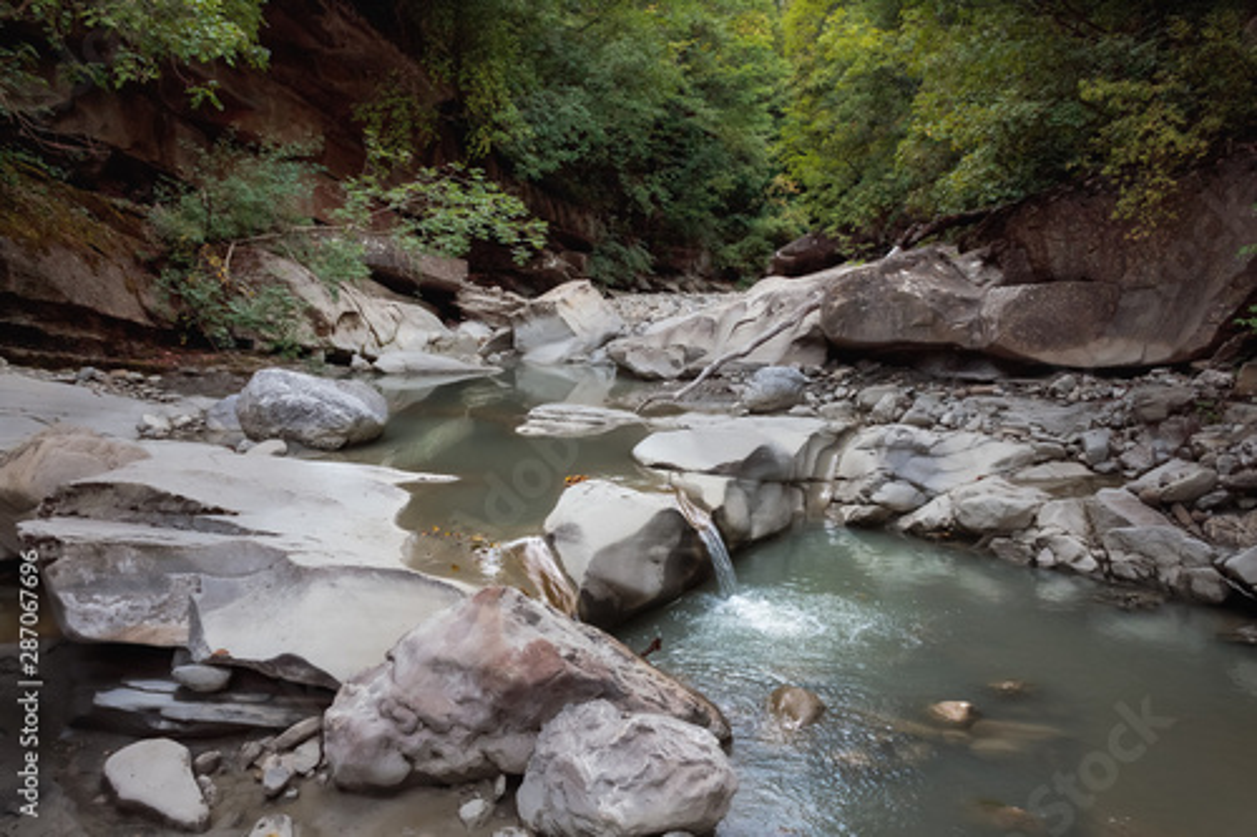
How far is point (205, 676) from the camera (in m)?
2.879
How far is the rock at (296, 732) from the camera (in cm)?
276.2
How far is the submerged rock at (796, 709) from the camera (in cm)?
336.7
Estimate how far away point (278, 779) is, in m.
2.582
